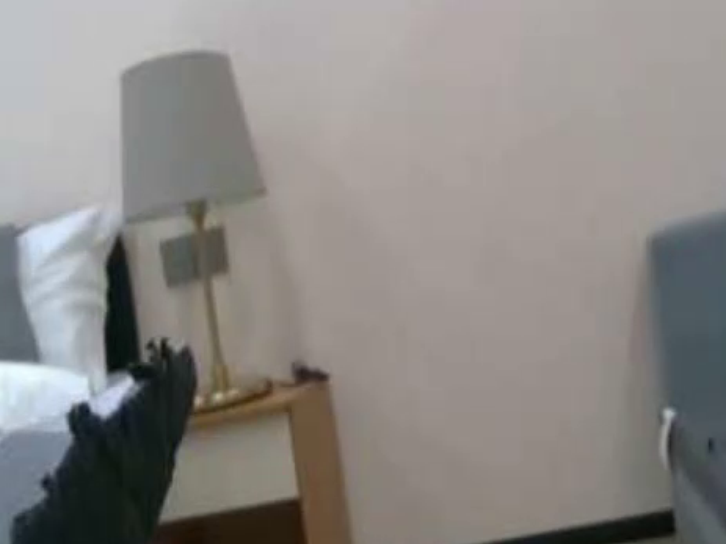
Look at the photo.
How far is the spot at pixel (x=505, y=264) from me, looking through this camera?
a: 1.3m
b: 0.9m
c: 1.9m
c: 1.9m
The spot at pixel (x=63, y=312) is how far from the camera?
a: 0.9m
b: 1.9m
c: 3.8m
d: 7.7m
b: 1.9m
Identify whichever of the spot at pixel (x=188, y=90) and the spot at pixel (x=308, y=215) lies farther from the camera.
a: the spot at pixel (x=308, y=215)
b: the spot at pixel (x=188, y=90)
a: the spot at pixel (x=308, y=215)
